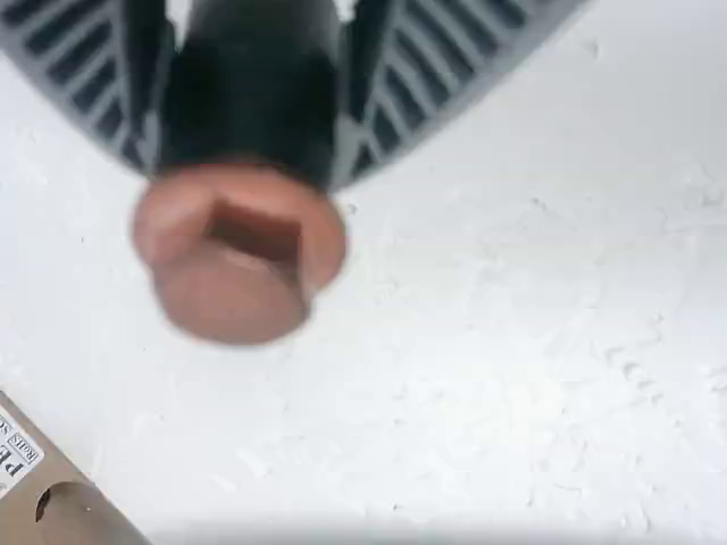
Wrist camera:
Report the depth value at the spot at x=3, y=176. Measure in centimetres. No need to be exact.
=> Approximately 24 centimetres.
